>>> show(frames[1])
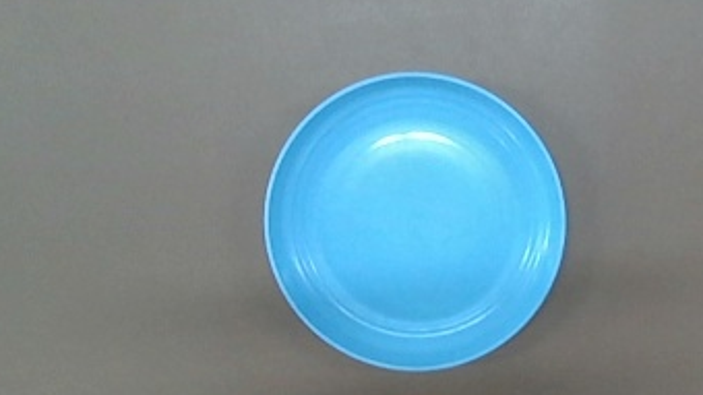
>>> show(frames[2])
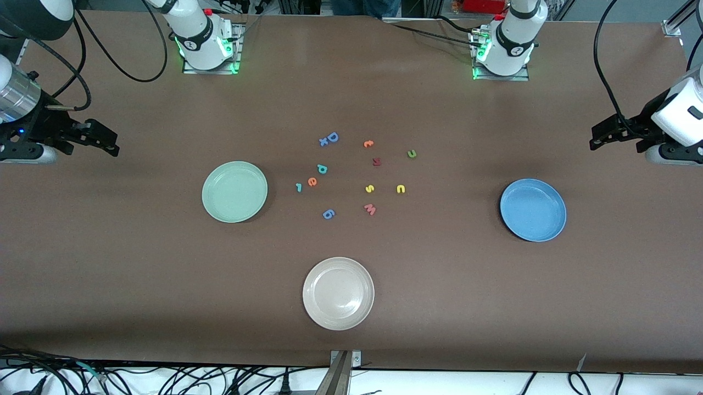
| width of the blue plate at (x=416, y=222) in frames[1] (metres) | 0.198 |
